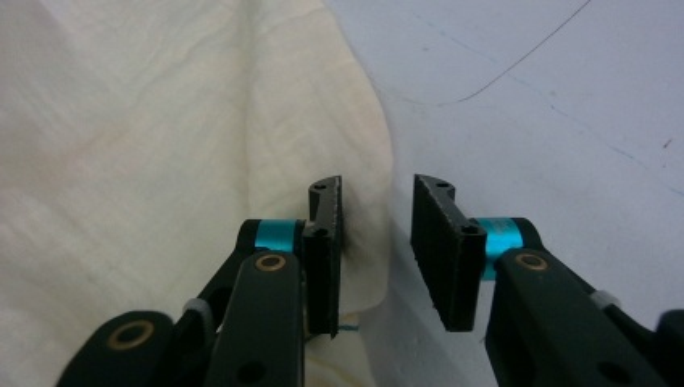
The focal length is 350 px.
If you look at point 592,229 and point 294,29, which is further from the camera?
point 294,29

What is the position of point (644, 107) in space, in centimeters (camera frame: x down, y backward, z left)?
(-2.9, -11.9, -10.3)

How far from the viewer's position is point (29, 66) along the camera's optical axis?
156mm

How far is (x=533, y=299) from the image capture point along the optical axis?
0.193 feet

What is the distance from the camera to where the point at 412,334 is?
0.099 meters

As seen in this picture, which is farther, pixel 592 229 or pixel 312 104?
pixel 312 104

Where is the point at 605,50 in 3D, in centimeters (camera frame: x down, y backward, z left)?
(-5.3, -12.9, -9.8)

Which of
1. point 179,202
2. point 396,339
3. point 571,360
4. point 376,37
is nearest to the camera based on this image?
point 571,360

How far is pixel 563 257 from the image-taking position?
0.337ft

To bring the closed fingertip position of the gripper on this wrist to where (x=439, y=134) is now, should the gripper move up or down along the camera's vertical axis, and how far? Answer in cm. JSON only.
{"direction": "up", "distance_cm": 2.7}

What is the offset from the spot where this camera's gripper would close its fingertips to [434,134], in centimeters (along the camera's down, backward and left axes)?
(-2.7, -1.0, -2.4)

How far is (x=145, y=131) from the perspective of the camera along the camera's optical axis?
5.33 inches

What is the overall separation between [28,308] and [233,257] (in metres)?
0.088

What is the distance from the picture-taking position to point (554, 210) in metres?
0.108

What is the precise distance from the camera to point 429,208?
0.279 feet

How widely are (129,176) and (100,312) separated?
47 mm

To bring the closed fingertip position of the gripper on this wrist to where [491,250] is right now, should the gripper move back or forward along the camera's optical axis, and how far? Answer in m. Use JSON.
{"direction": "back", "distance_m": 0.038}

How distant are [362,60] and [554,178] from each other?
0.081 meters

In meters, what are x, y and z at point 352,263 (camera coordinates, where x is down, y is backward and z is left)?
(0.019, -0.093, -0.003)

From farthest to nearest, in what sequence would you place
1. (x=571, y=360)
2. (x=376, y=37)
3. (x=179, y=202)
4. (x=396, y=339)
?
(x=376, y=37) > (x=179, y=202) > (x=396, y=339) > (x=571, y=360)

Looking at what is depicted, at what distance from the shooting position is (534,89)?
0.412 feet

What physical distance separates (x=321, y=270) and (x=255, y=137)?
72mm

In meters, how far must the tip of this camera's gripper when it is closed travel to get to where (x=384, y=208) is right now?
0.013

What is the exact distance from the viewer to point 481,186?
0.113 meters

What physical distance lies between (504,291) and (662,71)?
0.118 metres

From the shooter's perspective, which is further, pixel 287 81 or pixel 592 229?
pixel 287 81

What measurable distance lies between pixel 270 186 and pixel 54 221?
0.084 metres
